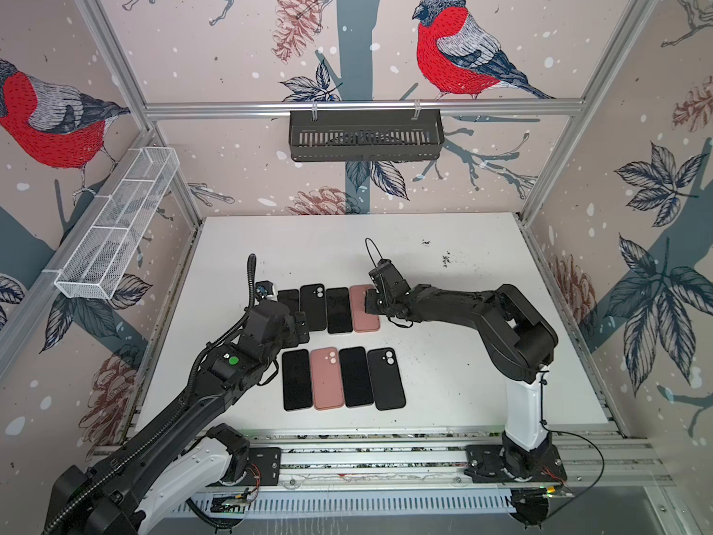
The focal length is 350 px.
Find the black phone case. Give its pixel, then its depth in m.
(386, 382), 0.863 m
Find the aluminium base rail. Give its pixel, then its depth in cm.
(599, 456), 67.2 cm
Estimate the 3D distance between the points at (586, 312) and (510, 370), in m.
0.611
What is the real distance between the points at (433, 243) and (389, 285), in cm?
44.5
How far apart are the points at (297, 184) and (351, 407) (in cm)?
72.9
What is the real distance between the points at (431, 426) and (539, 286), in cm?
56.6
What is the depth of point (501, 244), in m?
1.175
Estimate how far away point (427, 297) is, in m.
0.702
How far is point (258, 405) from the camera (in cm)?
83.1
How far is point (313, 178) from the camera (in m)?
1.171
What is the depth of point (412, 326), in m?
0.841
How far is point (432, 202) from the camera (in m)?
1.250
